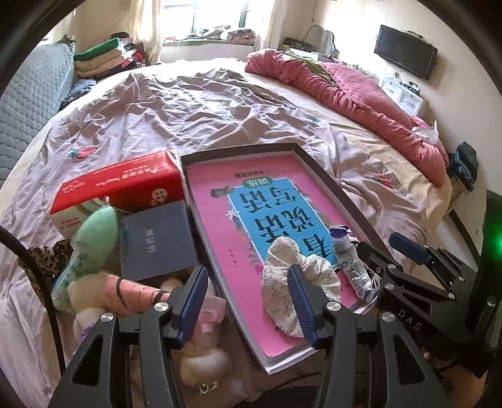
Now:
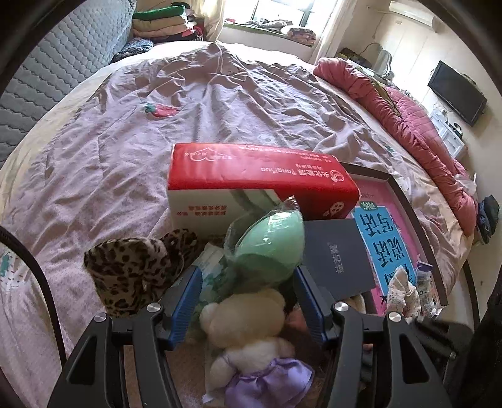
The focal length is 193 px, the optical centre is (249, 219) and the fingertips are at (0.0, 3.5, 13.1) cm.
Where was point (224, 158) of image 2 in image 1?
[79, 185]
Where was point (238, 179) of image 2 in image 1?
[79, 197]
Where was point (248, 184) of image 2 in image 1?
[83, 198]
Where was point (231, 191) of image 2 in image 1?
[75, 206]
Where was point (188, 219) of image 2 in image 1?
[66, 231]
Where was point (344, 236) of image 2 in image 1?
[164, 218]
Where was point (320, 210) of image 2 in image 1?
[144, 201]
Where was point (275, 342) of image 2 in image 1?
[96, 309]
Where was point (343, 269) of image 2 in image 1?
[155, 249]
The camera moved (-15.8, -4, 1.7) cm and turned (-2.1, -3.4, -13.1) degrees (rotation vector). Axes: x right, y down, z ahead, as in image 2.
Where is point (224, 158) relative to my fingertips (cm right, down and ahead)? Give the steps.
Same point in image 1: (79, 185)
Lens distortion: too large to triangulate
Depth ≈ 15.3 cm
Right of the camera ≈ -2.0 cm
Down from the camera ≈ -5.0 cm
Offset = (right, down, depth) − fingertips = (-2.0, -5.0, 15.3) − (0.0, 3.5, 13.1) = (-2.0, -8.5, 2.2) cm
Between the fingers? no
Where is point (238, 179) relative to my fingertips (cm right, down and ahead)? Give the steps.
Same point in image 1: (79, 197)
Lens distortion: too large to triangulate
Depth ≈ 14.1 cm
Right of the camera = (x − centre x) × depth / focal length = (238 − 249) × 14.1 / 193 = -0.8 cm
Down from the camera = (y − centre y) × depth / focal length = (179 − 219) × 14.1 / 193 = -2.9 cm
Offset = (right, down, depth) − fingertips = (-0.8, -2.9, 14.1) − (0.0, 3.5, 13.1) = (-0.8, -6.4, 1.0) cm
Between the fingers? no
